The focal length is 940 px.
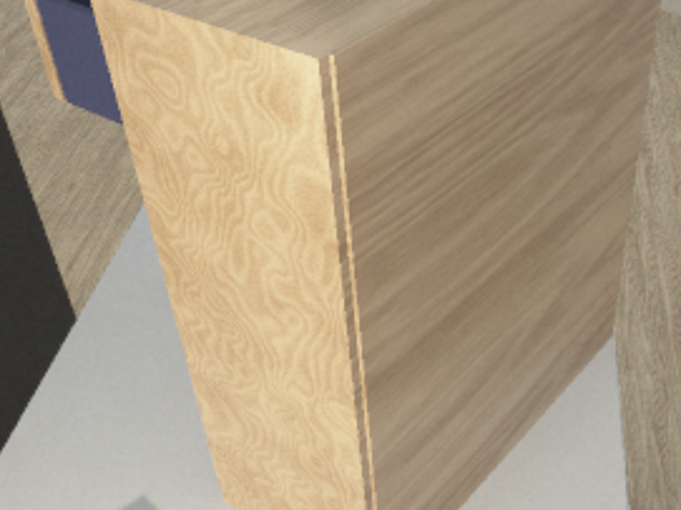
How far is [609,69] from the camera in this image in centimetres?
78.8

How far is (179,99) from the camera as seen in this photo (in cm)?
61.0

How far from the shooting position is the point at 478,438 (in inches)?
33.27

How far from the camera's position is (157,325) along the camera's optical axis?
1.132m

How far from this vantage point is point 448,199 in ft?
2.148

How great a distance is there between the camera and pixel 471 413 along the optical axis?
0.812m

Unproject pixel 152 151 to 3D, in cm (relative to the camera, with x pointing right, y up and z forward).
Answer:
(-12.7, 6.8, 66.3)

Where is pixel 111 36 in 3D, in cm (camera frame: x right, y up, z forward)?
(-14.2, 13.5, 62.4)

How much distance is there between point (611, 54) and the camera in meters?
0.782

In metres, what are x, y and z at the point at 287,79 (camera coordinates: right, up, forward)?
(-0.028, 0.095, 0.532)

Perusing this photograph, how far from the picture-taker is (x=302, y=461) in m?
0.753

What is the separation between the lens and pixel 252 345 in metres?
0.709
